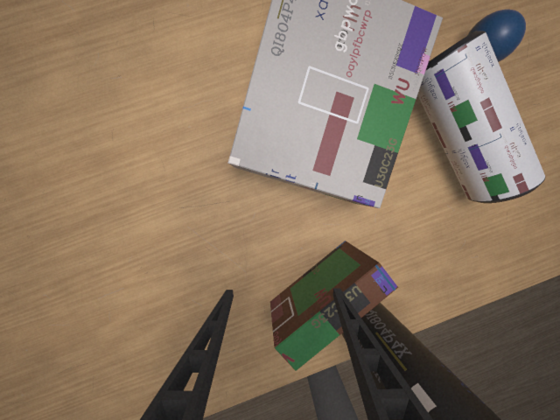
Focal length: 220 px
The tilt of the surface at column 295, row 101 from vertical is 90°.
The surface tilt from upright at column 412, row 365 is 0°.
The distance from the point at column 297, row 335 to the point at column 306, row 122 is 155 mm.
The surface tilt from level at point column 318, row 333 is 0°.
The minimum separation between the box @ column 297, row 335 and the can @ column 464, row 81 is 115 mm.
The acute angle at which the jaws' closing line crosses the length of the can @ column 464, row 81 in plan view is 59°.
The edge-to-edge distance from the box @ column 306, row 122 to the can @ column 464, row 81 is 5 mm.
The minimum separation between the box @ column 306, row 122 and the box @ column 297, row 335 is 38 mm.
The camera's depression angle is 82°.
